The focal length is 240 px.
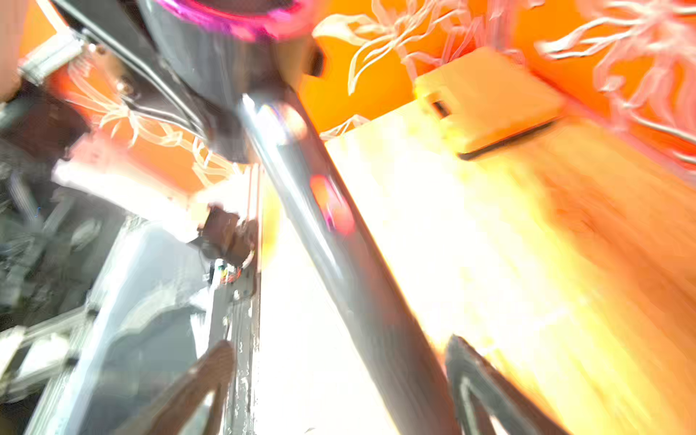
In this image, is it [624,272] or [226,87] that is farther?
[624,272]

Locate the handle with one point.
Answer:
(361, 301)

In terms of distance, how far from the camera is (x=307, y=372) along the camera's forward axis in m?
0.393

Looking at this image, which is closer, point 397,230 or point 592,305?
point 592,305

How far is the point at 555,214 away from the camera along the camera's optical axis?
389 millimetres

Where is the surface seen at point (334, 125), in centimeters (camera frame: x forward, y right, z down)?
(73.8, -1.9, -24.4)

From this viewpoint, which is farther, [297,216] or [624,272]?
[624,272]

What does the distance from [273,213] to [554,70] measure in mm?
712

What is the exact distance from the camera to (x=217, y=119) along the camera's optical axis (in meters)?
0.121

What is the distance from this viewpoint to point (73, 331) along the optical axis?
650 millimetres

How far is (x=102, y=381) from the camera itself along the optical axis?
528 mm

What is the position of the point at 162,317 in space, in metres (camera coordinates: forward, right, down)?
(0.569, -0.415, 0.229)

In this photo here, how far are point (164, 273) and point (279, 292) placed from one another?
1.255 feet

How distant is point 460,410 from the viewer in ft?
0.282

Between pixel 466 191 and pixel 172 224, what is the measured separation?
0.546 metres

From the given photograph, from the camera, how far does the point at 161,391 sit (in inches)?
18.32

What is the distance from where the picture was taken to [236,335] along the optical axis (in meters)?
0.473

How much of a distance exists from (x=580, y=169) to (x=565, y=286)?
8.03 inches
